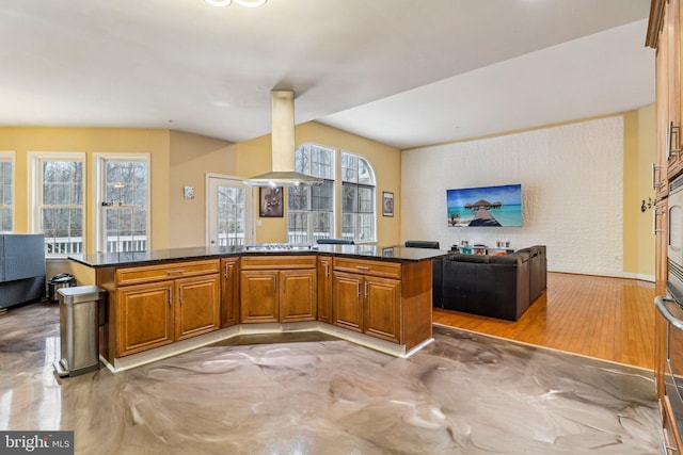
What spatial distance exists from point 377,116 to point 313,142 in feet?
4.82

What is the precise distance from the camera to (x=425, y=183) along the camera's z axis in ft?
30.9

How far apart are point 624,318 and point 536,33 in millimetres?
3576

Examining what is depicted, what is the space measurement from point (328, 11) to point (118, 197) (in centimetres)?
479

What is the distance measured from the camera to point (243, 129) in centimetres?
520

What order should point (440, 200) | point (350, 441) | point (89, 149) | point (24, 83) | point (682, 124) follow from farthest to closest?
point (440, 200) > point (89, 149) > point (24, 83) > point (350, 441) > point (682, 124)

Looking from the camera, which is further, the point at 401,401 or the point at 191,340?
the point at 191,340

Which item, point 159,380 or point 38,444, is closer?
point 38,444

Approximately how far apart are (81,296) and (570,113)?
27.2ft

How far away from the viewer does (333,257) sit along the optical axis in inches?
133

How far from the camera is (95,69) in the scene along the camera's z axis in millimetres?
3191

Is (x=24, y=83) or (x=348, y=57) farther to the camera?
(x=24, y=83)

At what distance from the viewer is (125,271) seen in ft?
8.62

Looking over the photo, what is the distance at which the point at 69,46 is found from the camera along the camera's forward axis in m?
2.77

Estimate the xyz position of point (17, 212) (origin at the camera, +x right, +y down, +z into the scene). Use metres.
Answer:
(-5.05, -0.23, 5.03)

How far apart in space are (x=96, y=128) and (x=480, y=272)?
6.18 metres

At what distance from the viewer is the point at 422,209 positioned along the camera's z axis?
950cm

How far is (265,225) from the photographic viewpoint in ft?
20.8

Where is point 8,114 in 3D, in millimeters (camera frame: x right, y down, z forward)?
(-4630, -1571, 4484)

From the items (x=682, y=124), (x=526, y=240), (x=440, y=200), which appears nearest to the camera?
(x=682, y=124)

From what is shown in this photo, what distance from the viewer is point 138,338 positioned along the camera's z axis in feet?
8.88

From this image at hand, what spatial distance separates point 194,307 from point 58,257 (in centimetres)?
380

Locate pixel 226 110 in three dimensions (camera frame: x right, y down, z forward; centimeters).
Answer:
(-153, -157, 432)
